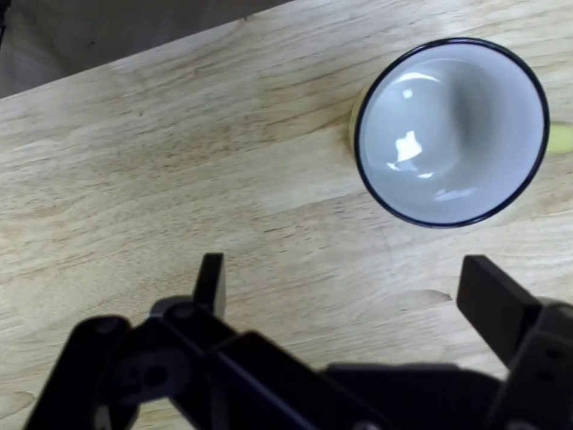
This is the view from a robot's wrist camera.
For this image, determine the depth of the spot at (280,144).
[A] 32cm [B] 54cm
A
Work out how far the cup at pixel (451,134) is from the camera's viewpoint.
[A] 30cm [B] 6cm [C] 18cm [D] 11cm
A
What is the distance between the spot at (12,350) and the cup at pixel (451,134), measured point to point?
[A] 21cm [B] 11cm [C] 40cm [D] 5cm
C
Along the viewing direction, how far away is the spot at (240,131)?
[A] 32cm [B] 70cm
A
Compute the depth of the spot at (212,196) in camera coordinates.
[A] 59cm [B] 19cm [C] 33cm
C
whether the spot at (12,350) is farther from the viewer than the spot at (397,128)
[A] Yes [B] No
A
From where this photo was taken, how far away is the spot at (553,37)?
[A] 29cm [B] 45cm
A
